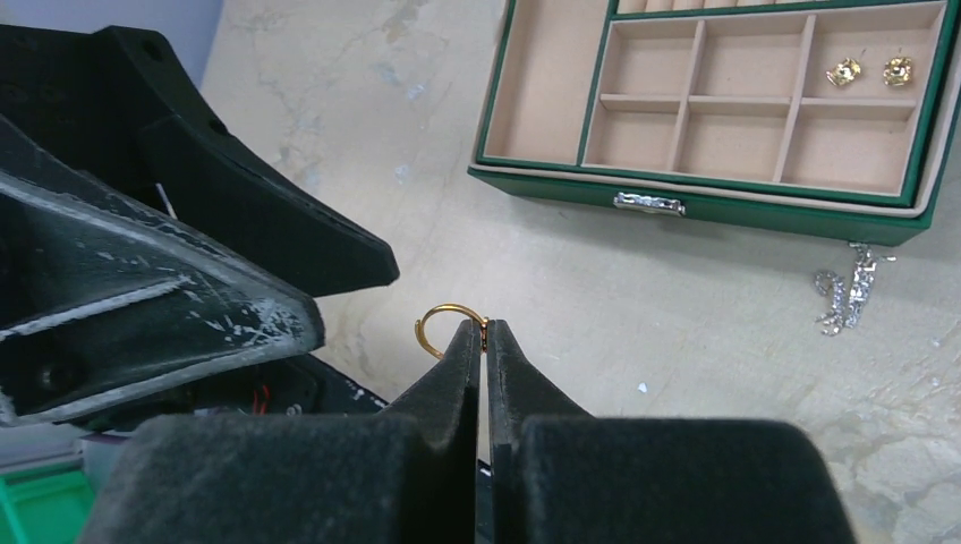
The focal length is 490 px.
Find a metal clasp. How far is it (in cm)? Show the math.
Position in the image: (652, 204)
Endpoints: (613, 199), (685, 209)
Apparent size = sqrt((685 - 613)^2 + (209 - 199)^2) = 73 px
True size ≈ 3.6 cm
Distance = focal length * true size / apparent size = 490 * 3.6 / 73 = 24.2 cm
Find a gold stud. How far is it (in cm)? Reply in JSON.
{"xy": [842, 74], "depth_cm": 22.6}
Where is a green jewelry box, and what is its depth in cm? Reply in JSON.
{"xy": [665, 112], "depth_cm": 26.4}
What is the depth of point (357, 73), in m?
0.45
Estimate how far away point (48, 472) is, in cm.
58.5
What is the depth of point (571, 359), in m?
0.33
